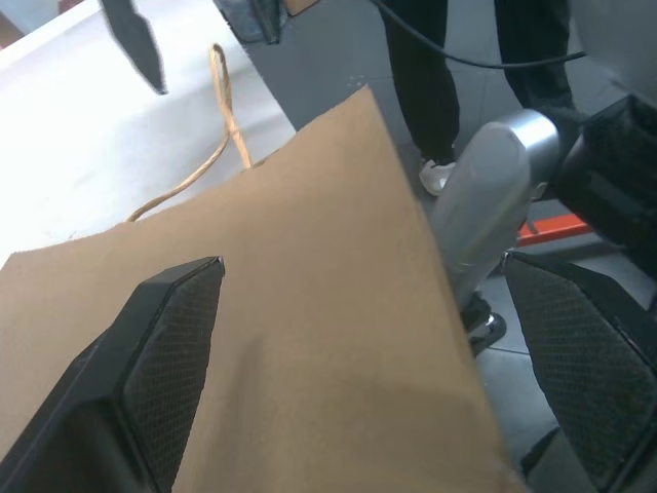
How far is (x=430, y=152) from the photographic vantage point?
3.593 feet

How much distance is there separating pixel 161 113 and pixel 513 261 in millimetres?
347

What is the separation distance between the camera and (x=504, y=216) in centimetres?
38.9

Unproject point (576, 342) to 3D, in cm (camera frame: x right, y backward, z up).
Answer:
(4.6, -7.3, -1.7)

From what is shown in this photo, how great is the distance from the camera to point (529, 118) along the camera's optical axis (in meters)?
0.344

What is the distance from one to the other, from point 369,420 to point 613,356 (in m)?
0.057

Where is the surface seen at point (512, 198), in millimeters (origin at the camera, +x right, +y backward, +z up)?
(170, -368, 46)

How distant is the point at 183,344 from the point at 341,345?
50 mm

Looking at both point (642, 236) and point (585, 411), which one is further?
point (642, 236)

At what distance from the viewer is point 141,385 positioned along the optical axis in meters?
0.060

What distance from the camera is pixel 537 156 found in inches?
13.26

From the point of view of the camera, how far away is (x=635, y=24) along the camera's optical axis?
0.189 metres

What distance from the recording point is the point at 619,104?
0.936 ft

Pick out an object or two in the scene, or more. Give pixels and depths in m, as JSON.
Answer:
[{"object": "bag", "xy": [309, 309], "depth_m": 0.123}]

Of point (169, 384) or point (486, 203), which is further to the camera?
point (486, 203)

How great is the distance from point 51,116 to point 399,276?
47.7cm

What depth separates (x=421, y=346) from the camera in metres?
0.107

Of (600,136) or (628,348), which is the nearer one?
(628,348)
